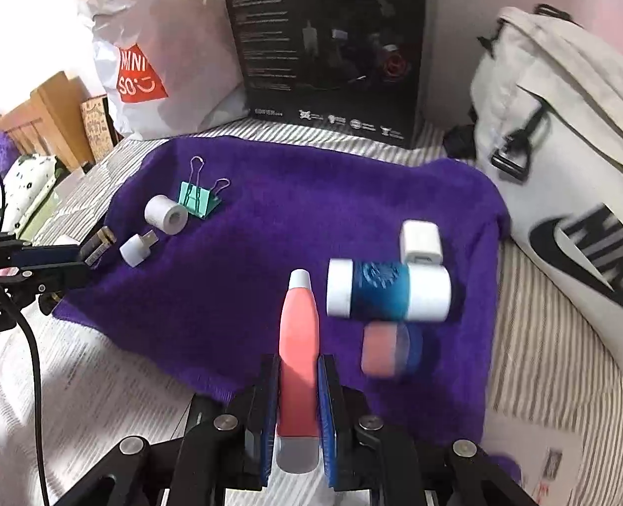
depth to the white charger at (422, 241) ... 20 cm
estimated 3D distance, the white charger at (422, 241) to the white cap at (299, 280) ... 11 cm
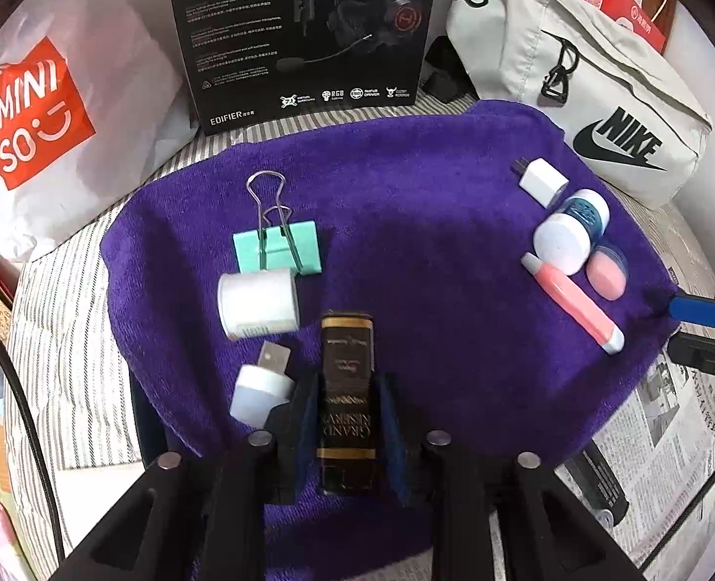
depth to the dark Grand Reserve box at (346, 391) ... 11 cm
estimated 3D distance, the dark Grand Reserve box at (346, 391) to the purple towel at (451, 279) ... 8 cm
